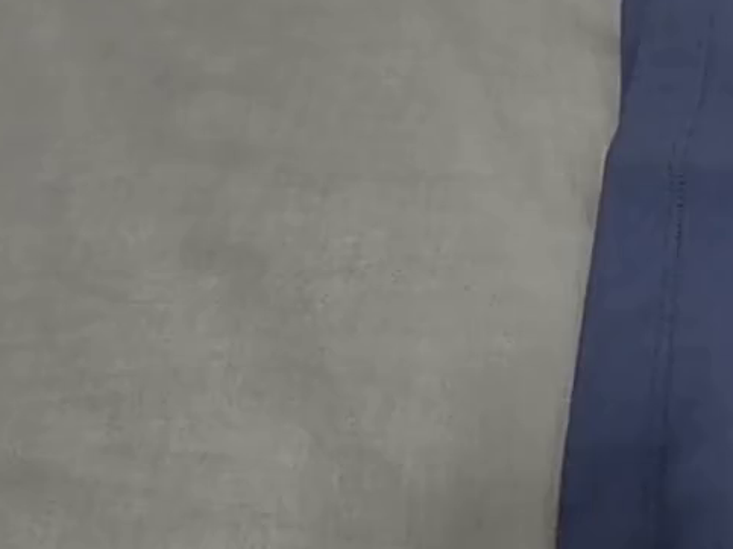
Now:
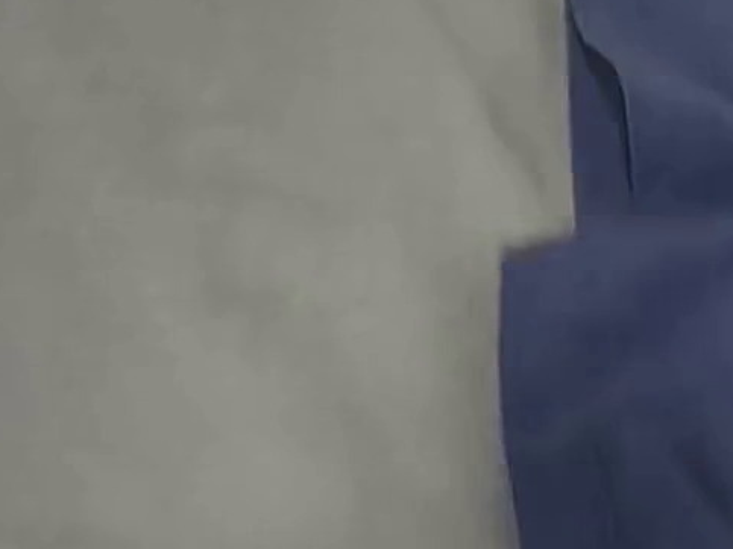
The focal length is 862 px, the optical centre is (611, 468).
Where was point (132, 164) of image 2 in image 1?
[135, 124]
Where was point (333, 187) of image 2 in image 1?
[324, 157]
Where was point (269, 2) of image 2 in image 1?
out of view
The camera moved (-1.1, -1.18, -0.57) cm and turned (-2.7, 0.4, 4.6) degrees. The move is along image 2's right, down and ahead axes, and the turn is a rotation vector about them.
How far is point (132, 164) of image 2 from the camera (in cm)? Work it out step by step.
Same point in image 1: (135, 124)
Lens distortion: too large to triangulate
Estimated depth ≈ 22.3 cm
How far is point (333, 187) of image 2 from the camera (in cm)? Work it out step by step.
Same point in image 1: (324, 157)
Lens distortion: too large to triangulate
Estimated depth ≈ 21.5 cm
